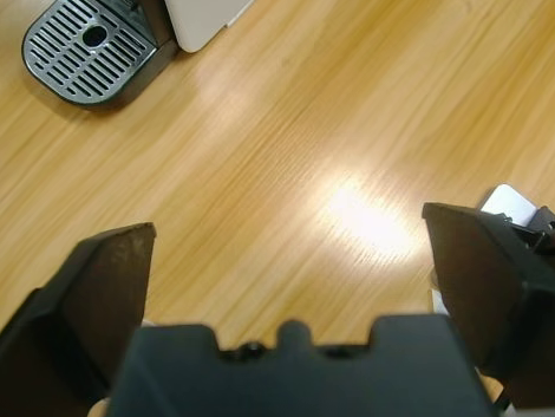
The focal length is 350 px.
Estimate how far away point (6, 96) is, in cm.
27.9
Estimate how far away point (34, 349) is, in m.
0.07
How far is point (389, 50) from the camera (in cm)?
31.9
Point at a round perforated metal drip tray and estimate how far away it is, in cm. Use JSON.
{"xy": [80, 49], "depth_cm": 26.5}
